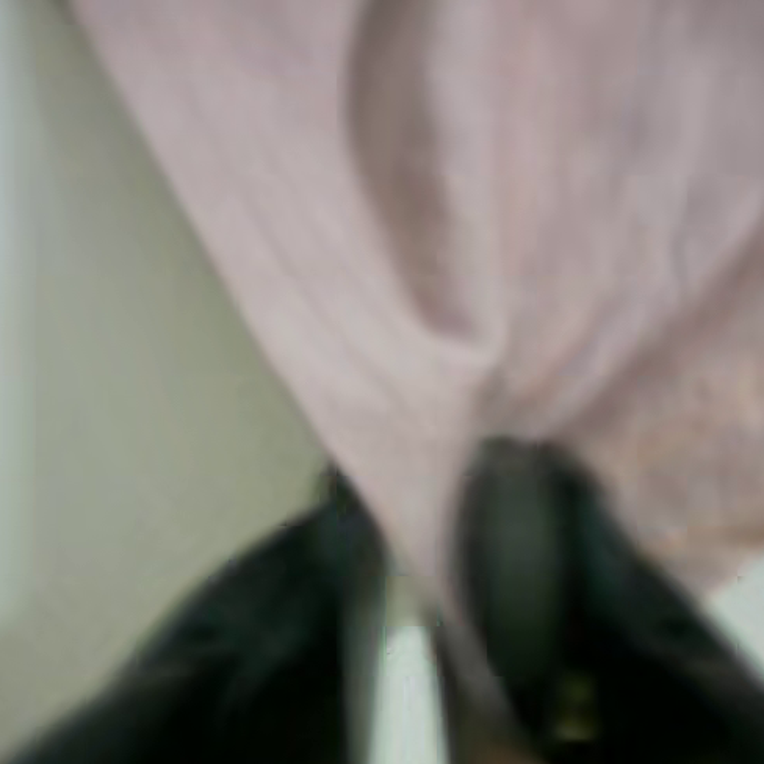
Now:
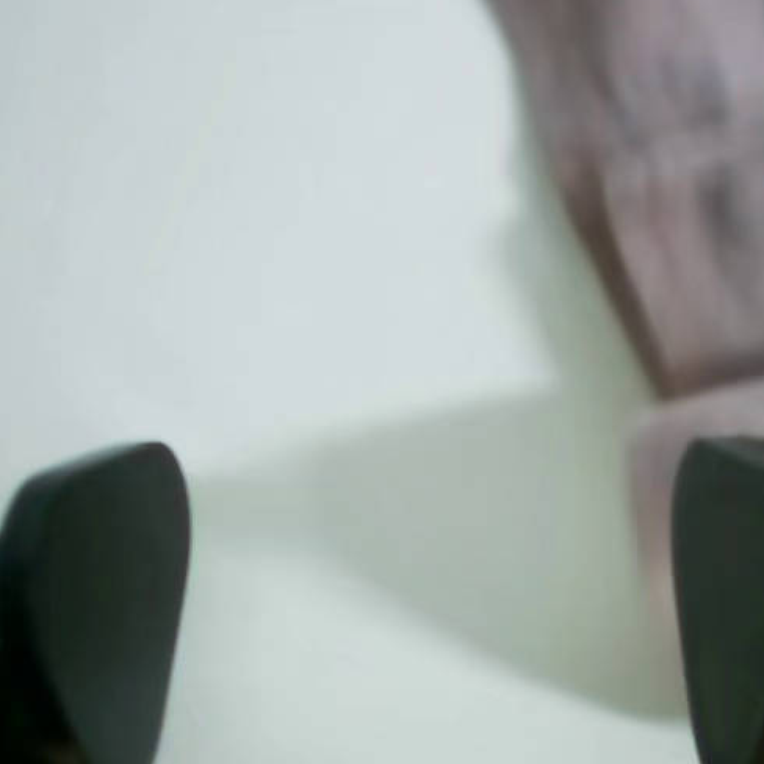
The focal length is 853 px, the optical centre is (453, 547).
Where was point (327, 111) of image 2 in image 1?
out of view
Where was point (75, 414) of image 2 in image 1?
out of view
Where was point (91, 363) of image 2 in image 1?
out of view
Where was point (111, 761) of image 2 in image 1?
on the gripper
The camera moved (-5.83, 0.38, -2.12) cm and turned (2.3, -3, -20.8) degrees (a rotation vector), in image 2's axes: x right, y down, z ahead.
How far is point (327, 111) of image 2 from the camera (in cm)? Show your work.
Match in image 1: out of view, so can't triangulate
Depth ≈ 23.6 cm
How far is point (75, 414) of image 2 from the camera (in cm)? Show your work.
Match in image 1: out of view, so can't triangulate
Depth ≈ 28.6 cm
